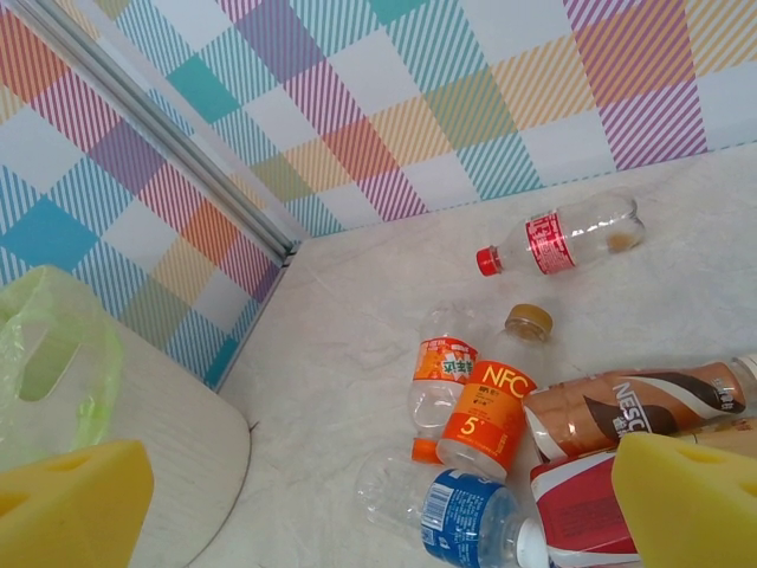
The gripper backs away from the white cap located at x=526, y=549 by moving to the left.
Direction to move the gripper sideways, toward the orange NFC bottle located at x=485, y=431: right.
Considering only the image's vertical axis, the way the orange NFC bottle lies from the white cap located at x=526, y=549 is up.
